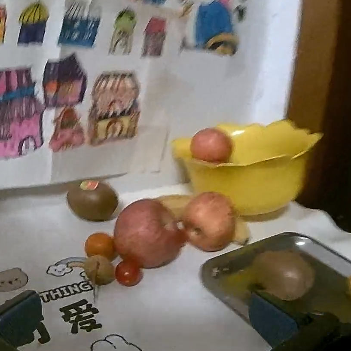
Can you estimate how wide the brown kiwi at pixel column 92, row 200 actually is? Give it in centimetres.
About 6.6 cm.
